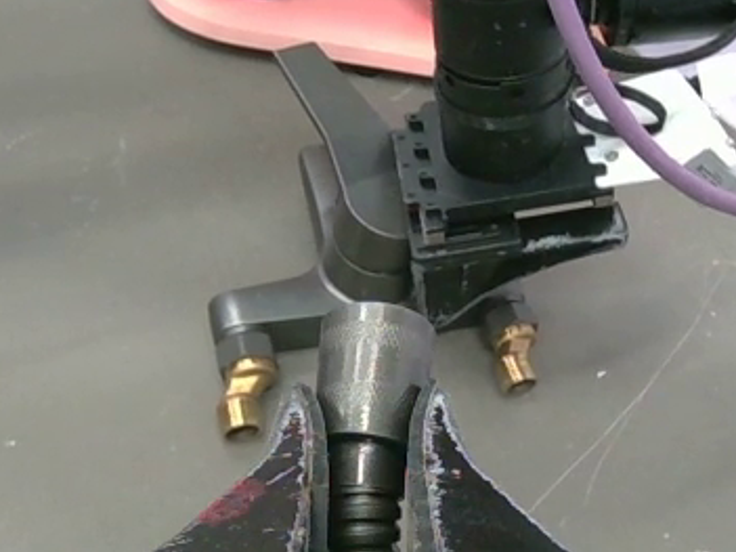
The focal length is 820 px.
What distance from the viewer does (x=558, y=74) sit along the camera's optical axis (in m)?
0.33

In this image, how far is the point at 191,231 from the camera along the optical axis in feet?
1.64

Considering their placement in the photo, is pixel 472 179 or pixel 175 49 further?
pixel 175 49

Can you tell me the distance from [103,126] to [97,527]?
29.8 centimetres

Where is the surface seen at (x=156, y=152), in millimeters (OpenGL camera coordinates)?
(-139, 81, -549)

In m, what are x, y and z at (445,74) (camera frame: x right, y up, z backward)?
(0.032, 0.083, -0.342)

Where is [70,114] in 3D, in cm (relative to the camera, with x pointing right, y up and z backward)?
(-20.1, 10.9, -56.4)

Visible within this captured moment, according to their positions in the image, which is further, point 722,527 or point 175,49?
point 175,49

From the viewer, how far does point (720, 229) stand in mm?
587

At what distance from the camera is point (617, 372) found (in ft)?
1.54

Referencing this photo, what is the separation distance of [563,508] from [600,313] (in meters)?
0.15

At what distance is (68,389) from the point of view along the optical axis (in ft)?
1.33

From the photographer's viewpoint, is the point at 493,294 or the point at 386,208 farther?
the point at 493,294

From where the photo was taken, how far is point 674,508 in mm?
406

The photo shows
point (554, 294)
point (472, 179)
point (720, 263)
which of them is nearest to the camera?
point (472, 179)

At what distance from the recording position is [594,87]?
0.903 ft

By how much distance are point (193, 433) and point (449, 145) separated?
18.2 cm

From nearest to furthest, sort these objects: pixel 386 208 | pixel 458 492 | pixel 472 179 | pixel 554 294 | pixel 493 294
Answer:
pixel 458 492, pixel 472 179, pixel 386 208, pixel 493 294, pixel 554 294

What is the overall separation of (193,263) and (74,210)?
8.2cm

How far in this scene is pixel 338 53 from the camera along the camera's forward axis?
2.134ft

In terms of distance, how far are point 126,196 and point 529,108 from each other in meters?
0.28

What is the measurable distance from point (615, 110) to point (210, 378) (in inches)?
9.61

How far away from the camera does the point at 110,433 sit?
15.37 inches
